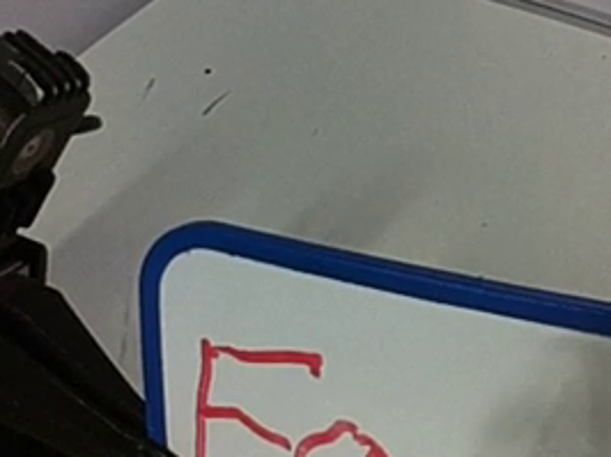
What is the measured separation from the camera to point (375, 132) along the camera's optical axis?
0.490 metres

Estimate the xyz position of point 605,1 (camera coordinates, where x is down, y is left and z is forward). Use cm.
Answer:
(-16.6, -21.9, 53.5)

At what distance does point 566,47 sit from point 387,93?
128 millimetres

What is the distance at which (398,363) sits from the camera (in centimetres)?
17.1

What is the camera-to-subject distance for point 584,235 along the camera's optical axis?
0.405 metres

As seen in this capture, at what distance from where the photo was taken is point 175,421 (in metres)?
0.206

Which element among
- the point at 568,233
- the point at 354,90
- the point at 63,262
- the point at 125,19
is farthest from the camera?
the point at 125,19

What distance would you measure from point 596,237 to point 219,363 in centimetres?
27.3

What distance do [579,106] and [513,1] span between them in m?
0.138

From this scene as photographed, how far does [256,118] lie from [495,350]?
382 millimetres

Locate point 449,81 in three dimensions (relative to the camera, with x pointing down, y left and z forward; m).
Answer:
(-0.097, -0.094, 0.509)

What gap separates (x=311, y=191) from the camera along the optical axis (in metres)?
0.467

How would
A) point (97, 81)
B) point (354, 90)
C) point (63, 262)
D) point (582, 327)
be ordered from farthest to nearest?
point (97, 81) → point (354, 90) → point (63, 262) → point (582, 327)

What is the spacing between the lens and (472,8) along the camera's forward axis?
55.9 cm

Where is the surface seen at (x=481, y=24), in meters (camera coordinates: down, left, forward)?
(-0.146, -0.125, 0.543)

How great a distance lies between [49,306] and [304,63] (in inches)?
13.96

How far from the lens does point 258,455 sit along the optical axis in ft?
0.646

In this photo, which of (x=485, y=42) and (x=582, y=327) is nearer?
(x=582, y=327)

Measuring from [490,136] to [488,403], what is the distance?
0.325 m

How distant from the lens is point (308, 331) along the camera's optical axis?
17.9cm

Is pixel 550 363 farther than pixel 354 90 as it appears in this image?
No

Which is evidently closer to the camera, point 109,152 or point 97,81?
point 109,152

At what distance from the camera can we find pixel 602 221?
1.337 feet
